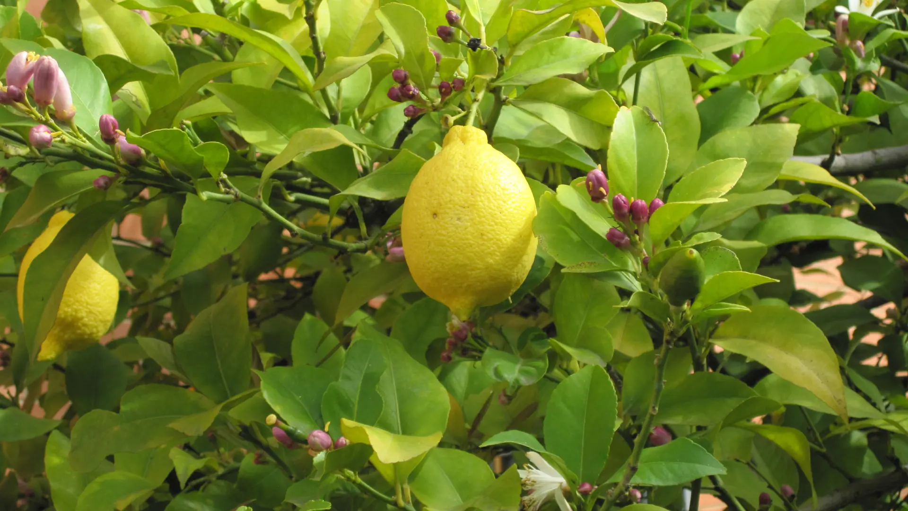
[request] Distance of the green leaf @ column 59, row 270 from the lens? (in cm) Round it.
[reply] Roughly 59 centimeters.
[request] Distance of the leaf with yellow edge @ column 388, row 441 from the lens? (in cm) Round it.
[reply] Roughly 51 centimeters.
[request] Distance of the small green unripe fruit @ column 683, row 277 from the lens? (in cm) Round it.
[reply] Roughly 45 centimeters.
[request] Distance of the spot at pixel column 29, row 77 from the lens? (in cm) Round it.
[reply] Roughly 53 centimeters.
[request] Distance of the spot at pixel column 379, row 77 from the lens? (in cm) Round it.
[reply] Roughly 68 centimeters.
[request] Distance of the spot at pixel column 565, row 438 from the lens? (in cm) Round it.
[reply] Roughly 55 centimeters.
